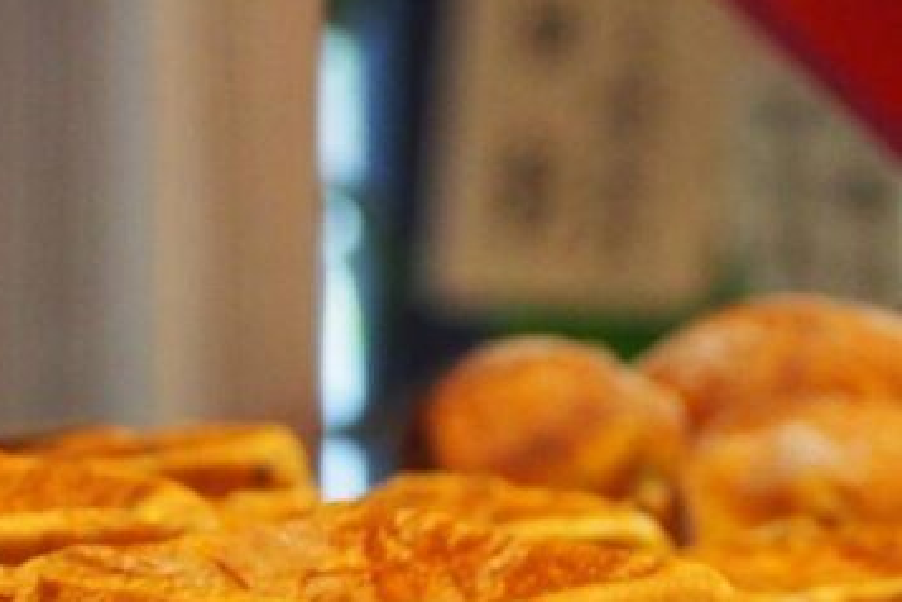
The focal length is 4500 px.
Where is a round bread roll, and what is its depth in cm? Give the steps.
Pixel: (557, 421)
Opposite edges: (430, 395), (683, 446)
Apparent size = √((683 - 430)² + (446 - 395)²) = 258 px
Real size ≈ 8.7 cm
Distance from the camera = focal length · real size / apparent size = 4500 · 8.7 / 258 = 151.7 cm
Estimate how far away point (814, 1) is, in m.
1.634
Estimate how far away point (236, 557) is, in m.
1.104
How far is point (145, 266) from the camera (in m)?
1.364
